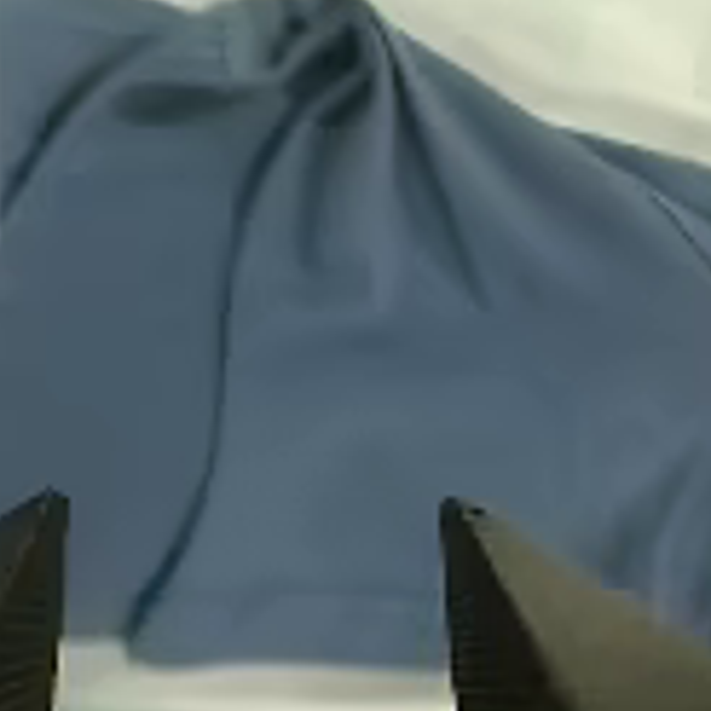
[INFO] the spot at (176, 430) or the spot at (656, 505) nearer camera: the spot at (176, 430)
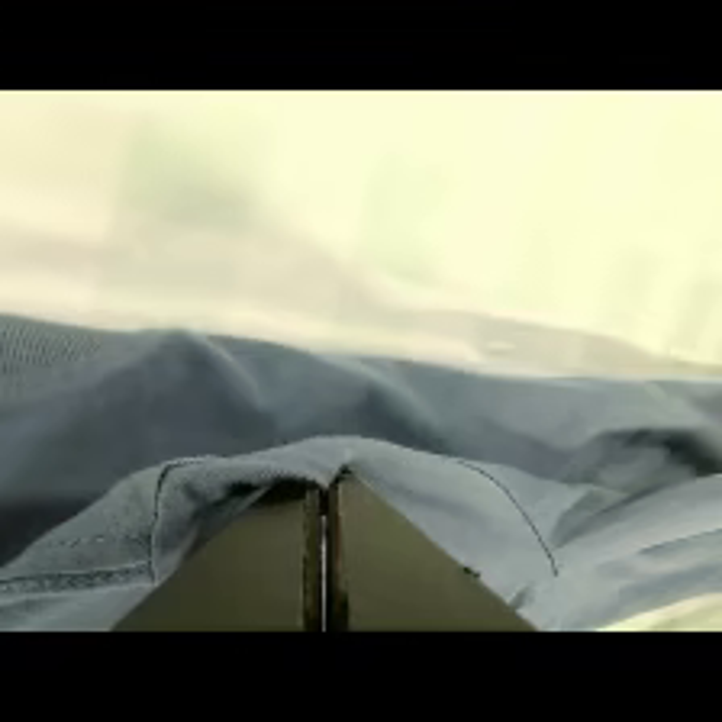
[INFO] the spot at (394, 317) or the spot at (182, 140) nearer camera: the spot at (182, 140)
